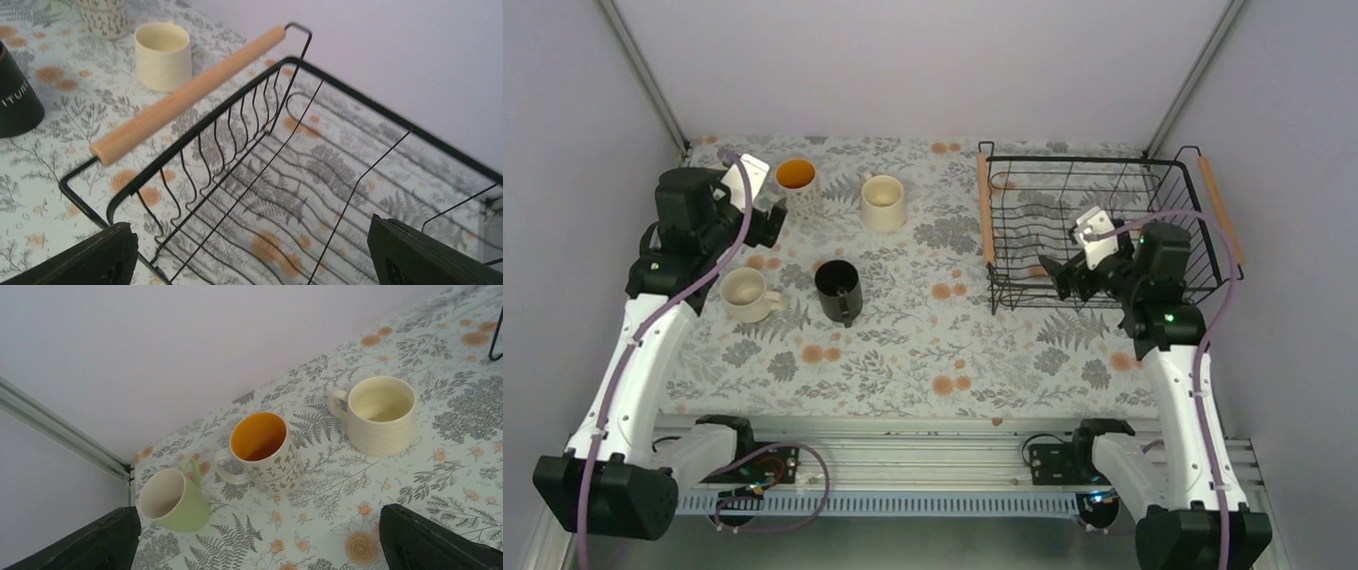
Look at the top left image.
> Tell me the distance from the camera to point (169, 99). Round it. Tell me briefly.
Maybe 8 in.
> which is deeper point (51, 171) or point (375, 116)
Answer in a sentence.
Point (375, 116) lies farther out.
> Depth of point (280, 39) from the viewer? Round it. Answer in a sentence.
That's 12 in.
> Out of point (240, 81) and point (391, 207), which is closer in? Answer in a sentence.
The closer one is point (391, 207).
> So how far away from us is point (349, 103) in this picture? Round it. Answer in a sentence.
That's 23 in.
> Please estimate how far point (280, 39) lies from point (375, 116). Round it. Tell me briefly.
14 in
